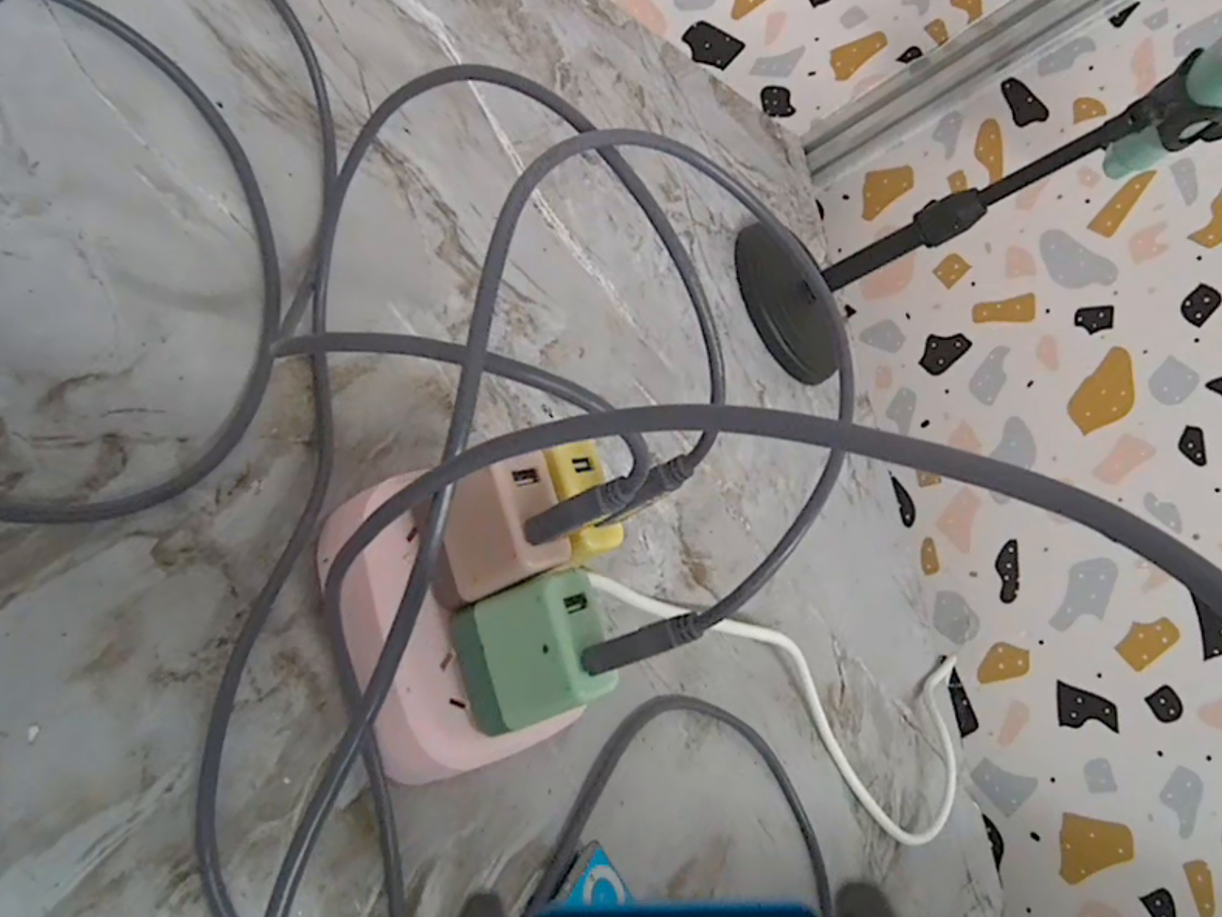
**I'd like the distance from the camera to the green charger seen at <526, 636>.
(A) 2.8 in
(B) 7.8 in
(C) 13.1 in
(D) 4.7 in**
C

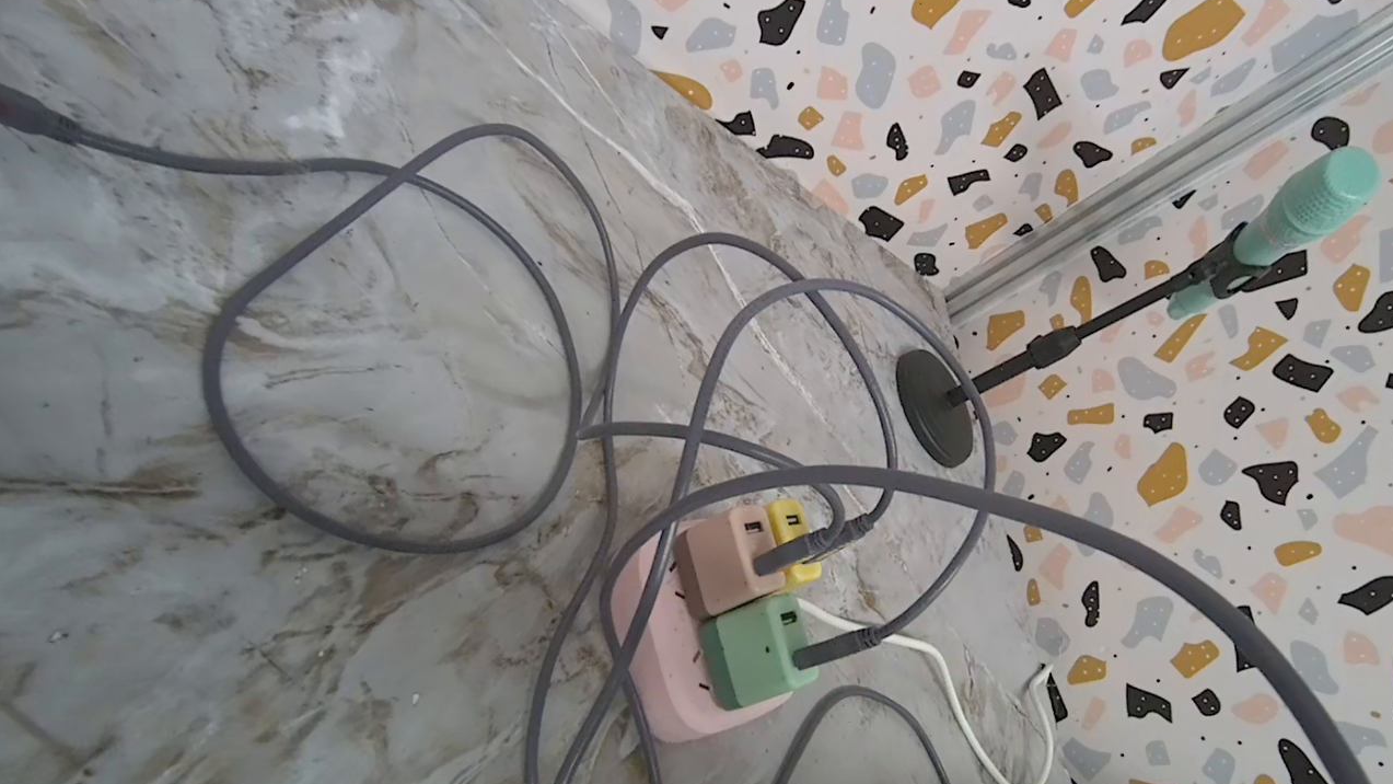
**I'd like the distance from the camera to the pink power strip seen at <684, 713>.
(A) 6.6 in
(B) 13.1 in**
B

